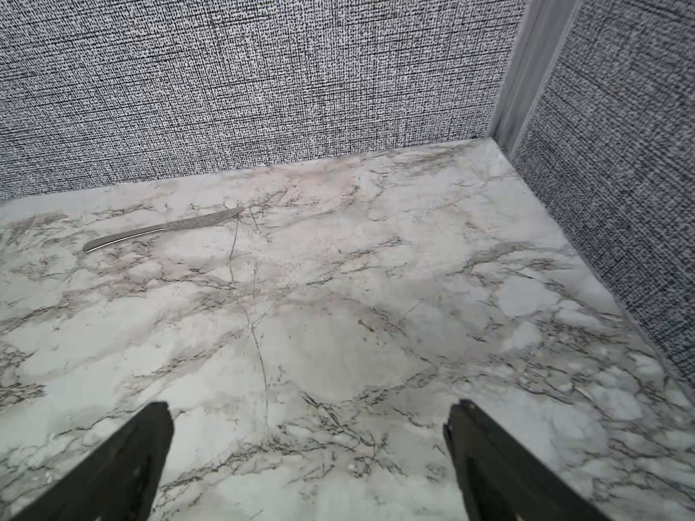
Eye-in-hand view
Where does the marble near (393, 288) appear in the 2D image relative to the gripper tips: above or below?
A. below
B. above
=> B. above
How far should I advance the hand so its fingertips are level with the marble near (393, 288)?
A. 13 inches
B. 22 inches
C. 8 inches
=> C. 8 inches
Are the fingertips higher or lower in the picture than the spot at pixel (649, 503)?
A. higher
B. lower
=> A. higher
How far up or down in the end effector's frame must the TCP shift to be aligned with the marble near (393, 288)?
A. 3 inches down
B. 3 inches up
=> A. 3 inches down
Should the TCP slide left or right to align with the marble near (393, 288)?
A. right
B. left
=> A. right
